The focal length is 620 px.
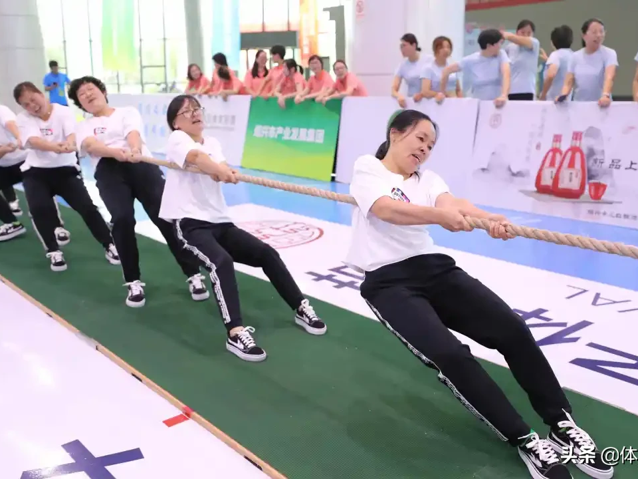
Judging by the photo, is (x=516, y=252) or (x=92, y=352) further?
(x=516, y=252)

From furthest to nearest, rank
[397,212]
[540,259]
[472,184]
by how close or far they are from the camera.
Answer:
[472,184], [540,259], [397,212]

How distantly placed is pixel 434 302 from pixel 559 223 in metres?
3.50

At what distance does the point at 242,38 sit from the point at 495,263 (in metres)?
16.7

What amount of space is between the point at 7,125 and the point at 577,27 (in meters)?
13.1

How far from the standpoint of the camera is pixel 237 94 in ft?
29.8

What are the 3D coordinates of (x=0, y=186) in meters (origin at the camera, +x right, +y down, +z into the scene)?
(-2.71, -0.45, 5.34)

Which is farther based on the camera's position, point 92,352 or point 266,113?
point 266,113

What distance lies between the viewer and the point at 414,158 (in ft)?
7.66

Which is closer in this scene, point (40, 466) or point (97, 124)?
point (40, 466)

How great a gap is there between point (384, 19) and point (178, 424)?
22.8ft

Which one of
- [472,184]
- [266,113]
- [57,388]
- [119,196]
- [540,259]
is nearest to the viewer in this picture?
[57,388]

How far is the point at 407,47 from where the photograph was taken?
678 centimetres

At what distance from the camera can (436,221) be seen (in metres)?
2.10

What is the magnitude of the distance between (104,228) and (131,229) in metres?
1.02

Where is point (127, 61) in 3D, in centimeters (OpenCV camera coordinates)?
(-514, -477, 1676)

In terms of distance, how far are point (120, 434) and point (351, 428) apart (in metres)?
0.88

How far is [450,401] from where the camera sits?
8.38 ft

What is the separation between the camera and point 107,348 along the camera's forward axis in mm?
3130

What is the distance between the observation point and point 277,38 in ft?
62.1

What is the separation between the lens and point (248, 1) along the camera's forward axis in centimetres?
1979

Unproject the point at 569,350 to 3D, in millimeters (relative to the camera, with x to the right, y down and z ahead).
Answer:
(1216, 536, 2993)

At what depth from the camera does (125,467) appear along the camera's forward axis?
2168mm
